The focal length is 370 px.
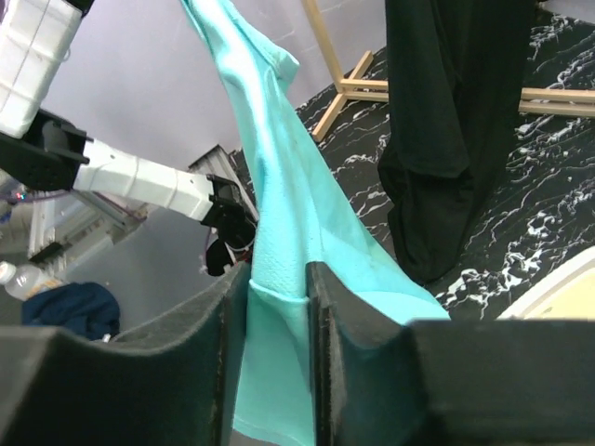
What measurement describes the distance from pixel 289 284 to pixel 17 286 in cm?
84.4

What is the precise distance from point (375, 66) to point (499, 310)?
0.619m

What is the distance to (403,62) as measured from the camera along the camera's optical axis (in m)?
0.354

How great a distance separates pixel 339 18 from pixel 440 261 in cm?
60.7

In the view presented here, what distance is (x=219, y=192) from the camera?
23.70 inches

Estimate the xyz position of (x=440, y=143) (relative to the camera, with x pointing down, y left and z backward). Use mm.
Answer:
(-87, -149, -382)

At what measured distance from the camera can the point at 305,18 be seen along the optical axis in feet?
2.601

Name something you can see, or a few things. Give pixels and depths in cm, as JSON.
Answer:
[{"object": "turquoise cloth", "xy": [279, 307], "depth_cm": 13.2}]

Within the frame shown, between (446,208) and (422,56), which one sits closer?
(422,56)

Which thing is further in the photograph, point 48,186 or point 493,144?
point 493,144

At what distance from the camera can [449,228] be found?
55.4cm

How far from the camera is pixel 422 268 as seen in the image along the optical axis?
1.734ft

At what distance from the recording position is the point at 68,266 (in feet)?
3.024

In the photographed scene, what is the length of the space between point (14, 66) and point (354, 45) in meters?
0.713

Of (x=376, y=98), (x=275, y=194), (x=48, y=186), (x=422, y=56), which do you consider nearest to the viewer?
(x=275, y=194)

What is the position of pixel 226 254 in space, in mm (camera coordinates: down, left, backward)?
(54, 140, -715)

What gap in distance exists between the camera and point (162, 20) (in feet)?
2.263

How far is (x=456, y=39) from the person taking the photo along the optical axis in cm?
43.0
